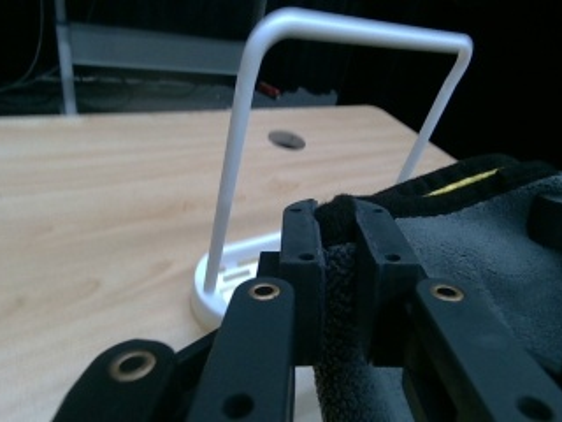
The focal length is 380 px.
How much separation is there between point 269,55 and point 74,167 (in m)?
2.04

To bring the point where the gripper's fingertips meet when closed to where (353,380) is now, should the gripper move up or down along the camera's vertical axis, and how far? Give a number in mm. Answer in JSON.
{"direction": "down", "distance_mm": 30}

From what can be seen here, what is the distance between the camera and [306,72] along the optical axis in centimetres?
240.4

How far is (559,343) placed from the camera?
0.511 feet

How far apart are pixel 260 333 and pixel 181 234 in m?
0.27

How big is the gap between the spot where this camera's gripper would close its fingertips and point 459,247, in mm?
65

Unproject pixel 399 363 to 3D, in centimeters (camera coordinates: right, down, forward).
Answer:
(2.4, 3.1, 7.6)

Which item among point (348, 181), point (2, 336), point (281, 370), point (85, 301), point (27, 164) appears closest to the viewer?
point (281, 370)

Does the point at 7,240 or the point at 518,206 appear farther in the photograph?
the point at 7,240

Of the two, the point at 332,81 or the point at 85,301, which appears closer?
the point at 85,301

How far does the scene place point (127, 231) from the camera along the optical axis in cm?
30.5

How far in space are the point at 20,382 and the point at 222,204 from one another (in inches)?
5.59

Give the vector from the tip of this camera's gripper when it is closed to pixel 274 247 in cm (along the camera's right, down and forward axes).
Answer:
(-1.8, 2.1, 18.6)

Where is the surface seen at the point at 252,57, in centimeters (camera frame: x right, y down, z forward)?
(-1.1, -6.0, 15.0)

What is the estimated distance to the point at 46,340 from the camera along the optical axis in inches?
8.81

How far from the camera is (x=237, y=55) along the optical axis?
1.72m

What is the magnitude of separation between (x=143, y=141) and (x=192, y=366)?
0.38 m

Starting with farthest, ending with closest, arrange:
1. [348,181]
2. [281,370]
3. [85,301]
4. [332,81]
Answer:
1. [332,81]
2. [348,181]
3. [85,301]
4. [281,370]

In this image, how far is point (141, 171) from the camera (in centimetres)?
37.1

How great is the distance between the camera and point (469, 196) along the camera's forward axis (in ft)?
0.52

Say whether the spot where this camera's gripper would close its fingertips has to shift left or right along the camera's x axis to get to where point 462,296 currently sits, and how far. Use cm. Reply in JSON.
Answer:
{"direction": "right", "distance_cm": 1.8}

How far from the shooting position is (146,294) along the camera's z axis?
0.863 feet

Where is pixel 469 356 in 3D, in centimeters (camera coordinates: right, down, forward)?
(2.6, 2.0, 5.1)

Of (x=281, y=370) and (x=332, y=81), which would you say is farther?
(x=332, y=81)

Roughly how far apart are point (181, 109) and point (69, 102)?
0.53 meters

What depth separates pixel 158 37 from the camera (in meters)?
1.53

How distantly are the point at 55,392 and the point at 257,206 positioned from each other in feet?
0.71
